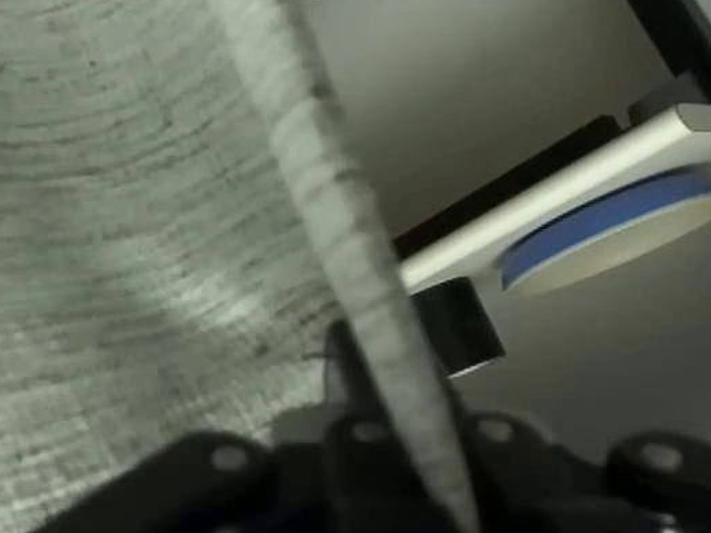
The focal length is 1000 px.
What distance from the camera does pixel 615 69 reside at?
128.3 centimetres

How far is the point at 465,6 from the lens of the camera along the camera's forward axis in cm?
141.5

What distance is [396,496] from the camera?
0.11 metres

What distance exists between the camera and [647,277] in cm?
124.7

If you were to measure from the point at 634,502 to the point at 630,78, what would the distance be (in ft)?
3.97

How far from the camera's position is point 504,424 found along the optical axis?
0.437 ft

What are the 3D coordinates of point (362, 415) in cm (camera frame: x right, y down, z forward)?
(0.1, 2.0, 13.4)

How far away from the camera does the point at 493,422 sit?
133 millimetres

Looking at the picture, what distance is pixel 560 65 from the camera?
1332 mm

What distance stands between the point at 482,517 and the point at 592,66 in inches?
49.10

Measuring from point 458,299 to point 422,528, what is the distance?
1.07 m

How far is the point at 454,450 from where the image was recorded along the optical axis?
0.13 metres

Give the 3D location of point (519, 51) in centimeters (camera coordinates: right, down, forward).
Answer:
(20.9, -28.2, 136.8)

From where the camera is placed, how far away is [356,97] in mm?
1547

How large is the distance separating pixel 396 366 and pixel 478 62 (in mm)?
1313

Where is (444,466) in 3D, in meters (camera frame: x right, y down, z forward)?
(0.010, 0.024, 0.126)
